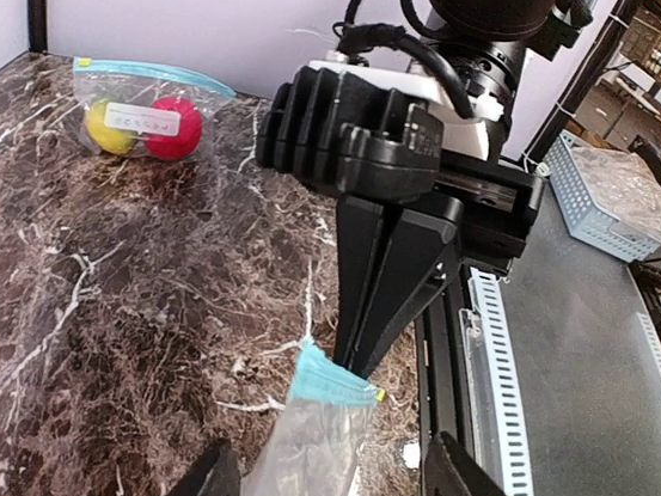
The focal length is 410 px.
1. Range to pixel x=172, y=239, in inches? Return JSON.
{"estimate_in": 15.6}
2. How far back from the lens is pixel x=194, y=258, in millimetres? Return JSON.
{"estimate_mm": 390}
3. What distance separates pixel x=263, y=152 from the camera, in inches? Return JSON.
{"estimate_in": 3.4}
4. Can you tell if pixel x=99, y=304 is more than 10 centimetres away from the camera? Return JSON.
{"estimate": true}
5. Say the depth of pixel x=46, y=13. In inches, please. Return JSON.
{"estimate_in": 22.6}
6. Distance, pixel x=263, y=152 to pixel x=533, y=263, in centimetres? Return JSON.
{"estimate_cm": 56.8}
